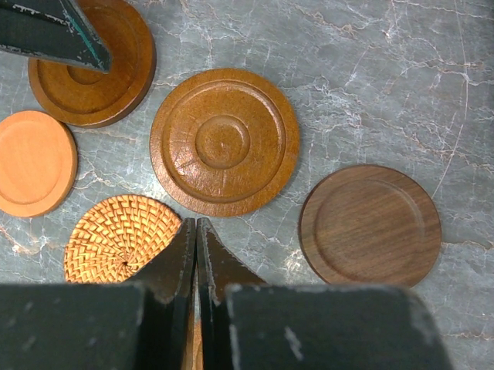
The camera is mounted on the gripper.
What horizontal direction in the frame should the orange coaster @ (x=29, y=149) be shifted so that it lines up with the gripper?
right
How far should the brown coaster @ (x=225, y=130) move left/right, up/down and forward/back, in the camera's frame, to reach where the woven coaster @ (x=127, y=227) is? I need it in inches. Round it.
left 3 in, down 3 in, forward 0 in
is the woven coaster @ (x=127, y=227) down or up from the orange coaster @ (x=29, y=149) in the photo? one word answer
down
